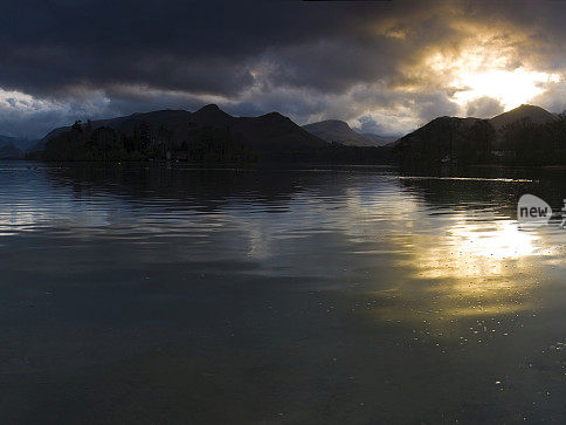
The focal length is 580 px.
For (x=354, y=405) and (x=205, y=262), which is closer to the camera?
(x=354, y=405)

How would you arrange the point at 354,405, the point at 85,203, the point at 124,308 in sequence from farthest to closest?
the point at 85,203 → the point at 124,308 → the point at 354,405

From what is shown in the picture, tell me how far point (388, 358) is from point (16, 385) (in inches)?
260

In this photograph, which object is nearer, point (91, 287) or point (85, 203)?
point (91, 287)

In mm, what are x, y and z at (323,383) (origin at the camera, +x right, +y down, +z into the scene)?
(695, 2928, 9947)

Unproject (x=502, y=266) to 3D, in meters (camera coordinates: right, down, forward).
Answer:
(7.73, 1.90, 20.18)

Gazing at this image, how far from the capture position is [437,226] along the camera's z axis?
3211 cm

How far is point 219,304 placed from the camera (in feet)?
49.9

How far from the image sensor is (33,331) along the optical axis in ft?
42.9

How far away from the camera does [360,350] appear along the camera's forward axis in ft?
37.8

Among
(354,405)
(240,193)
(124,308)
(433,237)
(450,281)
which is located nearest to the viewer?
(354,405)

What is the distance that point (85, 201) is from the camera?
4963cm

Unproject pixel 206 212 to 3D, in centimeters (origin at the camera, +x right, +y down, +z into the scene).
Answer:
(-527, 0, 4043)

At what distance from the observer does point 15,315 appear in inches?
569

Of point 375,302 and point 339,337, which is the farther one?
point 375,302

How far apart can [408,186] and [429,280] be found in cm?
5997

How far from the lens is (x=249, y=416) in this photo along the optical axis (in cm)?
882

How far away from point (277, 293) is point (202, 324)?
3488mm

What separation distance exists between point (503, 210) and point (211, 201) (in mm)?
23651

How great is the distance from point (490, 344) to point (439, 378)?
2314mm

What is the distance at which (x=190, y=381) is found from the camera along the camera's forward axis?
10112 mm

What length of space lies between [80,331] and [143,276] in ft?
19.6

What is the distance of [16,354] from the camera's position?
11602mm
